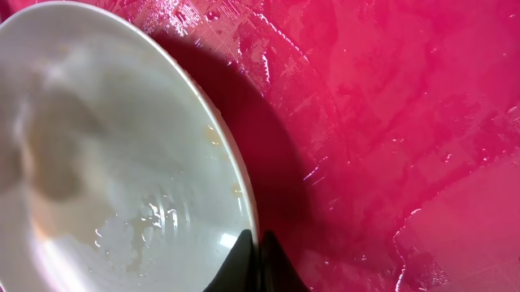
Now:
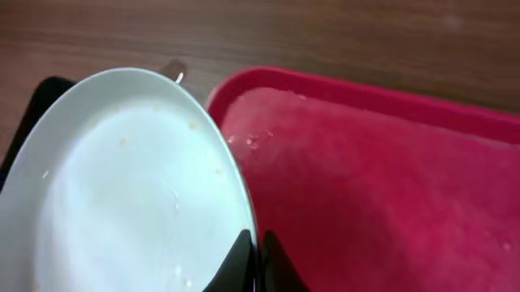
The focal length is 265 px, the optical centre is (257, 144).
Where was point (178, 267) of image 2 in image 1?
out of view
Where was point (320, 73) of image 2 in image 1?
out of view
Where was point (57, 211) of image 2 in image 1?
out of view
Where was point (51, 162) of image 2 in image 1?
out of view
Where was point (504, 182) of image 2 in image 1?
out of view
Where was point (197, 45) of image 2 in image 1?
out of view
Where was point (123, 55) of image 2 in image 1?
out of view
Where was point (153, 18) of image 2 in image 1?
out of view
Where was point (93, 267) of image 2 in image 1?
out of view
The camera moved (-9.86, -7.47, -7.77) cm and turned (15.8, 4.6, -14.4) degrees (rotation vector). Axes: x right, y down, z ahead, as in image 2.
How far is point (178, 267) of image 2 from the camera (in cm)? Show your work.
In image 1: out of view, so can't triangulate
Depth by eye ≈ 12.0 cm
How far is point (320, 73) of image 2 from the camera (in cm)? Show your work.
In image 1: out of view, so can't triangulate
Depth by eye ≈ 22.4 cm
